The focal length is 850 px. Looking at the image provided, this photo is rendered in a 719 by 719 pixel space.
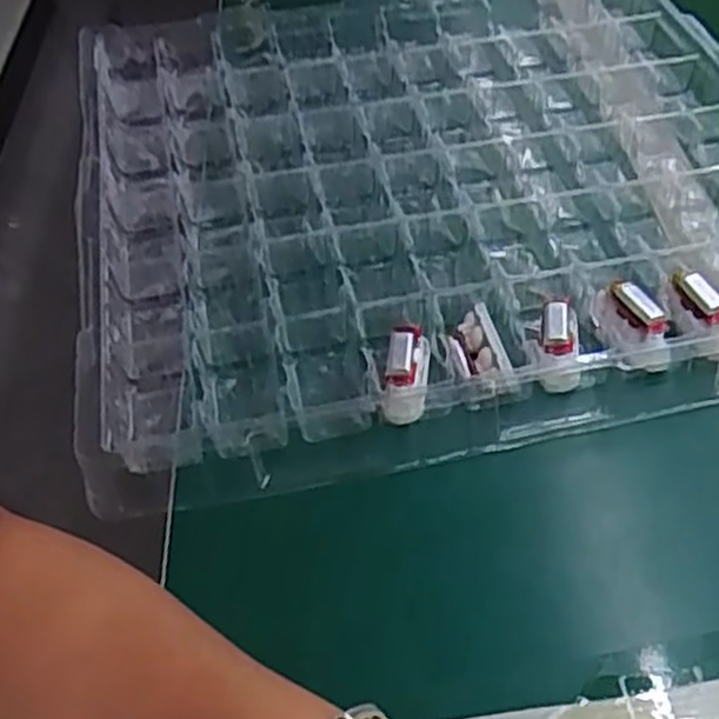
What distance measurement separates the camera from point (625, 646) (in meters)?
0.339

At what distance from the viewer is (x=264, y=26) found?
0.762 meters

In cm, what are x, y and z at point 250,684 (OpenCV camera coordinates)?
(-3.7, 11.1, 27.9)

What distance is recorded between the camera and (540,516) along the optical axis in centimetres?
39.8

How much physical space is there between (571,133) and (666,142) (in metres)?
0.080

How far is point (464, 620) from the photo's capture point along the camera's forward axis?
361mm

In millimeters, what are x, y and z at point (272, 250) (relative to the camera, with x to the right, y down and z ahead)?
(-51, -63, 543)

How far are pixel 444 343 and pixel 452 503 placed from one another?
0.100m

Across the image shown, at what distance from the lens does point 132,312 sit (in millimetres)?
530

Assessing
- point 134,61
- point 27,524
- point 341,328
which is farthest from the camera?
point 134,61

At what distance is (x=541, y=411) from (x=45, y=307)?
1625 mm

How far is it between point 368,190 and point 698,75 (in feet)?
0.898

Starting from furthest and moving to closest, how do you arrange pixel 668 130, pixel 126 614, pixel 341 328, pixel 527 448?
pixel 668 130, pixel 341 328, pixel 527 448, pixel 126 614

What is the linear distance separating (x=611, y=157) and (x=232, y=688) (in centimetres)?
46.7

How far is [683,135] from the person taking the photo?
23.77 inches

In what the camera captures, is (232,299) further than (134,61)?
No

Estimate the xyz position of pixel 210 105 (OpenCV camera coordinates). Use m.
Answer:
(-0.109, -0.187, 0.700)

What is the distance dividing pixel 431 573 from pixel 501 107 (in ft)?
1.321

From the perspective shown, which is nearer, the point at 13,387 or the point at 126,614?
the point at 126,614

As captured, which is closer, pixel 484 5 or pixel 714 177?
pixel 714 177

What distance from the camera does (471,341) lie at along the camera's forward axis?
47.0cm

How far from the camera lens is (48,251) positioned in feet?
6.341

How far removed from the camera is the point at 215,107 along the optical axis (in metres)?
0.697
